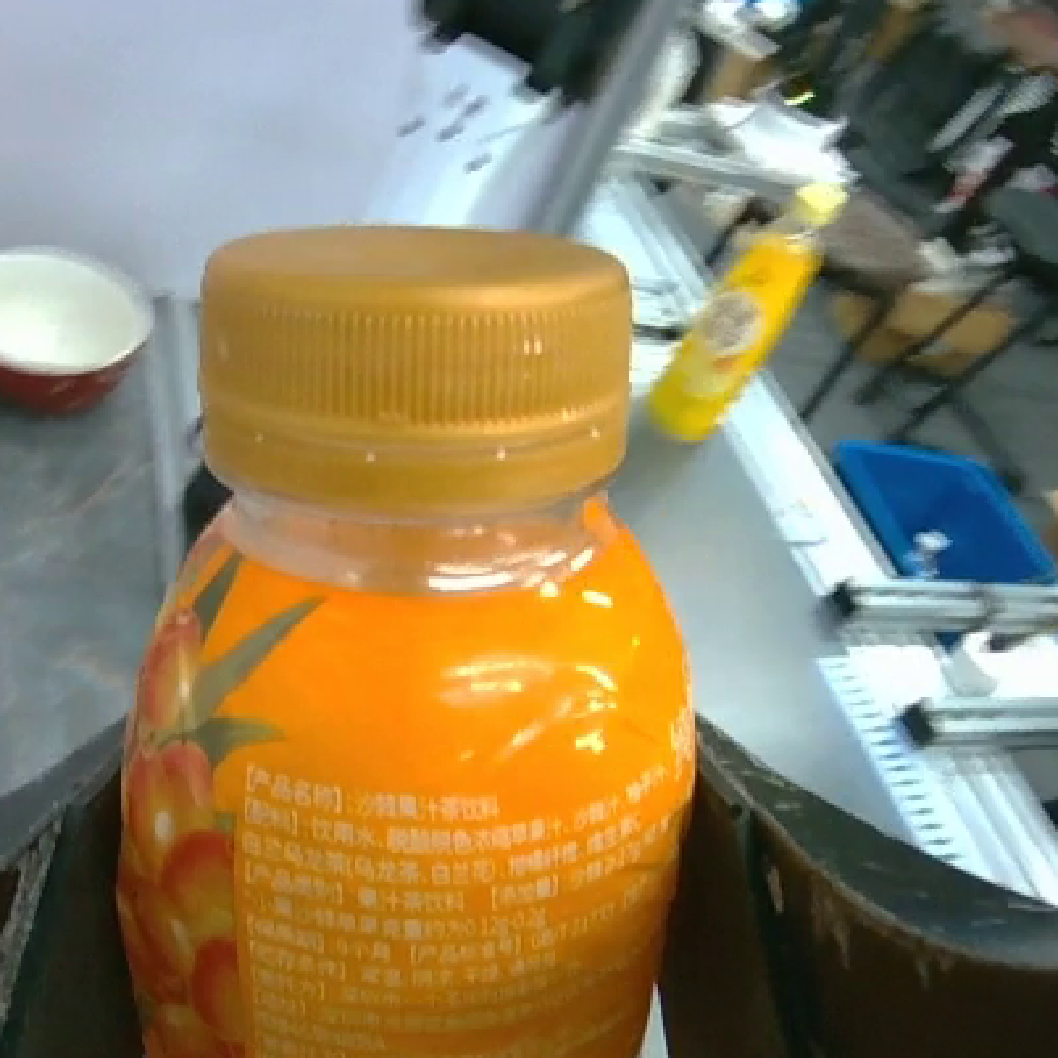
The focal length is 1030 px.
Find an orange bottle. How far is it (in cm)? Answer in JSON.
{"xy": [409, 846], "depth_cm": 8.7}
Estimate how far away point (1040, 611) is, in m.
0.838
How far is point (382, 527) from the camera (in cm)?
9.1
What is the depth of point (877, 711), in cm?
73.1
